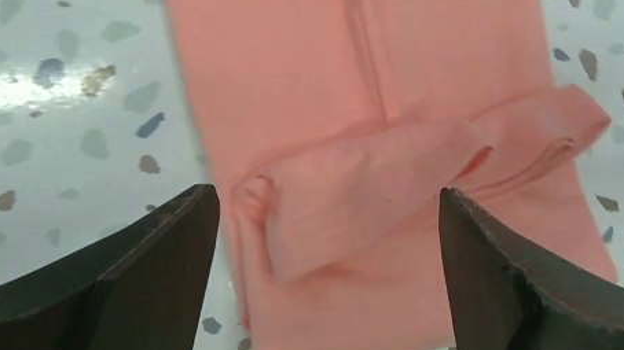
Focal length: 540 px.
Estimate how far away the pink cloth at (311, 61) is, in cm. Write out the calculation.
True size ≈ 21.1 cm
Edges: (188, 91), (538, 7)
Size in pixels = sqrt((538 - 188)^2 + (91 - 7)^2) = 360 px
Distance = focal length * true size / size in pixels = 540 * 21.1 / 360 = 31.6 cm
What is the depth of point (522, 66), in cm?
32.0
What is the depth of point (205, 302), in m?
0.273
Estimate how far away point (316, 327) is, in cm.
25.7
